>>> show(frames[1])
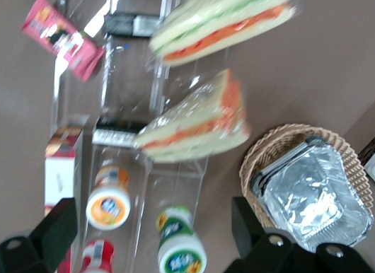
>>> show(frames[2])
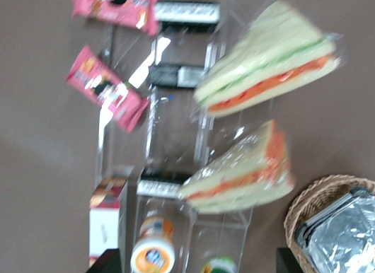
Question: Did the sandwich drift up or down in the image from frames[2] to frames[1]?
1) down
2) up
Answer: 2)

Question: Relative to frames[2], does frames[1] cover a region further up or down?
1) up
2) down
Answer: 2)

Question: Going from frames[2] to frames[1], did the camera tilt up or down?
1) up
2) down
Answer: 2)

